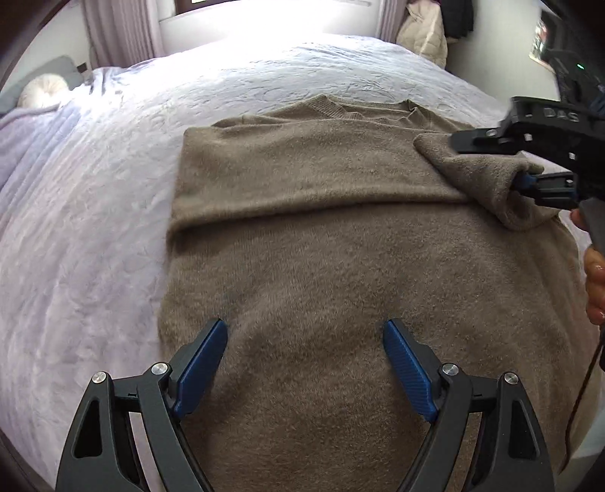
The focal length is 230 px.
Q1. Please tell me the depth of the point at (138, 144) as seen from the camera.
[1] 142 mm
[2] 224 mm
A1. 2

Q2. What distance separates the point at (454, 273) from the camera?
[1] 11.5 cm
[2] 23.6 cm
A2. 1

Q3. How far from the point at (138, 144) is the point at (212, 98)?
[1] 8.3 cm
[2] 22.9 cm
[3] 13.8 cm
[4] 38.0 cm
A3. 3

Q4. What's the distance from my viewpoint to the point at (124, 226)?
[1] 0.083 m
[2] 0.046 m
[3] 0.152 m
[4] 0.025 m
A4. 3

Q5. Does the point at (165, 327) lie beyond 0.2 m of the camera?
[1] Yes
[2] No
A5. 2

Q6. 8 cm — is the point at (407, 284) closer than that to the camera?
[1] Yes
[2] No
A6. 2

